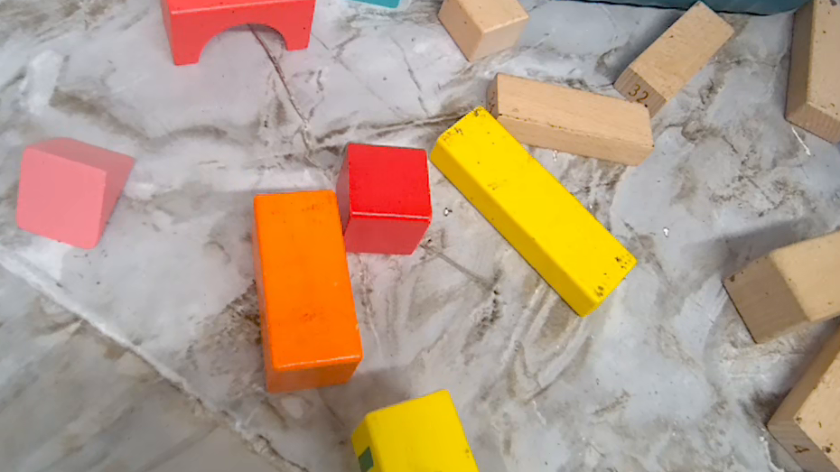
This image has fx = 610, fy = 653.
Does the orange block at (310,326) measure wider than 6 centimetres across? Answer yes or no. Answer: No.
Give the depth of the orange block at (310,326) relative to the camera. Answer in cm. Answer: 18.6 centimetres.
